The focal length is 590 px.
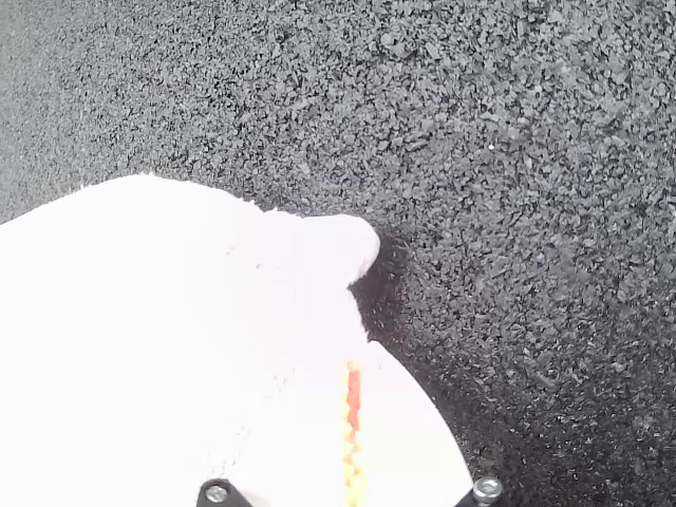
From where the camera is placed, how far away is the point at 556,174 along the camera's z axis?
92 millimetres

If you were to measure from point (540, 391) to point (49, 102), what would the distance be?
7.13 inches

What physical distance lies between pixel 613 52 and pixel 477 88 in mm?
27

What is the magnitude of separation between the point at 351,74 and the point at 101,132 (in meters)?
0.09

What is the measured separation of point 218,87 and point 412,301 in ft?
0.23

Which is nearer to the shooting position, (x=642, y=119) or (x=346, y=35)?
(x=642, y=119)

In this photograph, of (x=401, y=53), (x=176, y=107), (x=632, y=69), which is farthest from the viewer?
(x=176, y=107)

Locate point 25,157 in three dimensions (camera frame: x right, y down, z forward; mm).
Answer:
(-122, -41, 188)

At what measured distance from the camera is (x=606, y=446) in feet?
0.29

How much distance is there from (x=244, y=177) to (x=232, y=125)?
0.043ft

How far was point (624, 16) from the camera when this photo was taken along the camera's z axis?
81 millimetres

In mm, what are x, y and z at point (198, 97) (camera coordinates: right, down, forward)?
(-36, -41, 134)

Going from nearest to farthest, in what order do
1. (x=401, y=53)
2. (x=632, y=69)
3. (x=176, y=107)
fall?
(x=632, y=69), (x=401, y=53), (x=176, y=107)

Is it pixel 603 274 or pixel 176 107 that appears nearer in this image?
pixel 603 274

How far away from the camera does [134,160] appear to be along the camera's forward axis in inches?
5.85

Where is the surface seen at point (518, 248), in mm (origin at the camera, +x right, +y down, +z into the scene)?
(29, -3, 96)

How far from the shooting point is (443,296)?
10.5 centimetres

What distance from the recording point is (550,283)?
9.4cm

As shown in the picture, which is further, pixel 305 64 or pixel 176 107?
pixel 176 107

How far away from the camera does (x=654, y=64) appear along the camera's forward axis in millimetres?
79

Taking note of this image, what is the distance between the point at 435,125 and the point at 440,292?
0.03m

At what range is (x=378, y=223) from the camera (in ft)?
0.36

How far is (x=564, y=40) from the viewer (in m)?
0.09
